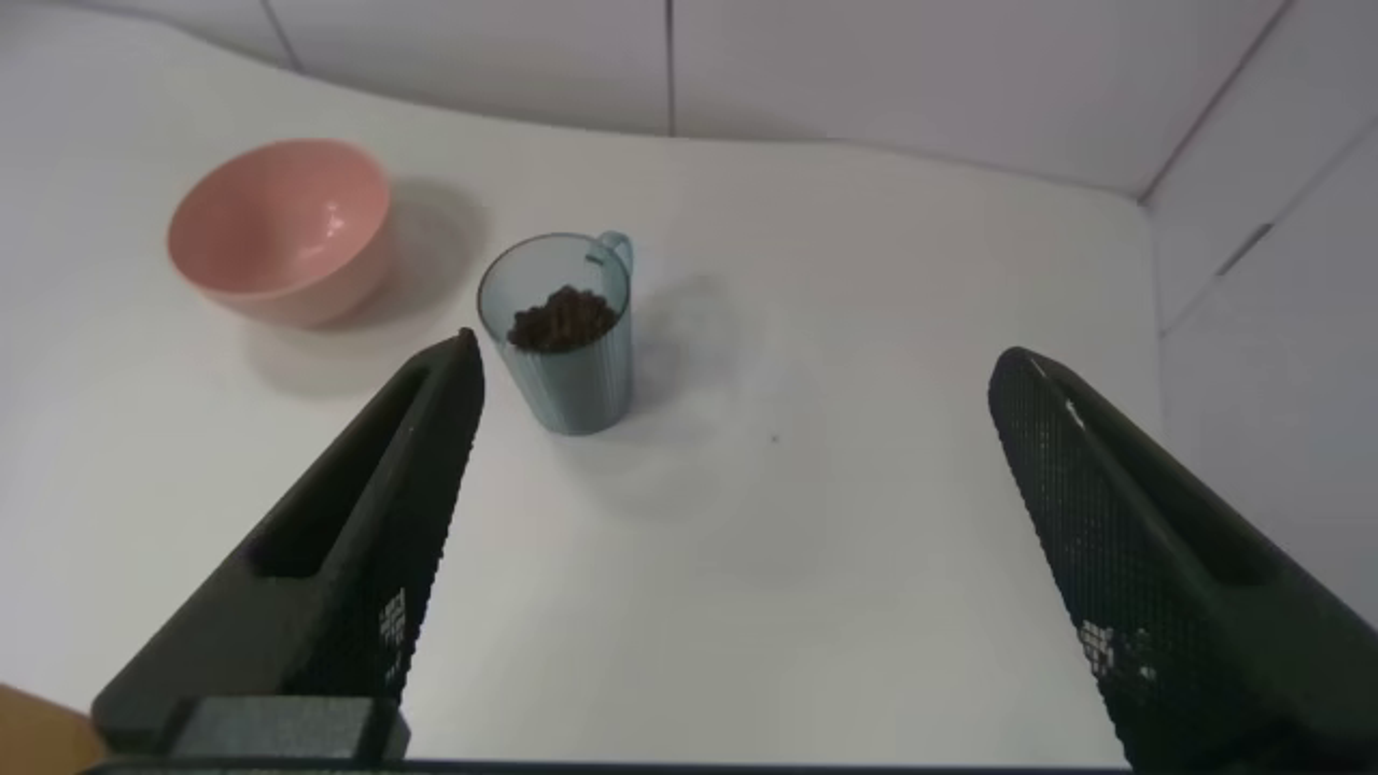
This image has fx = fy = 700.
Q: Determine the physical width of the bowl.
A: 14.6 centimeters
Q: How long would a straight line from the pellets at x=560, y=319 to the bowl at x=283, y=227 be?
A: 26.3 centimeters
